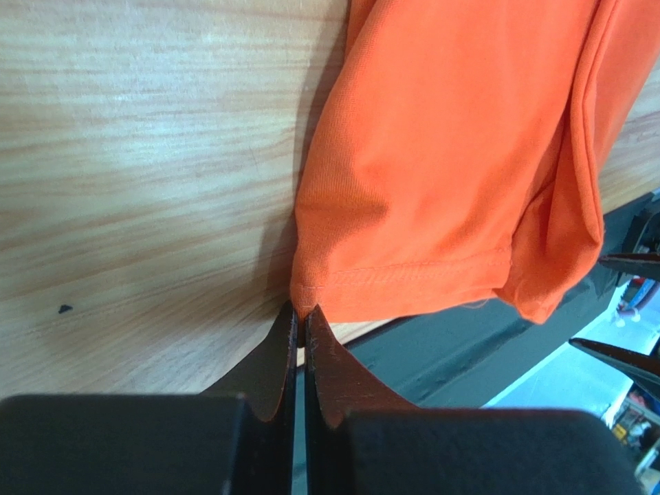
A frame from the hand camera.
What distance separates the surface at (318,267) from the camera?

approximately 142 mm

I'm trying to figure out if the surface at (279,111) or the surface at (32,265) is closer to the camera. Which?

the surface at (32,265)

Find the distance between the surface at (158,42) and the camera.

approximately 91 mm

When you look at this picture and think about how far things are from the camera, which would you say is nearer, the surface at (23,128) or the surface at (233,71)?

the surface at (23,128)

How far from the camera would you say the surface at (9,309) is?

approximately 93 mm

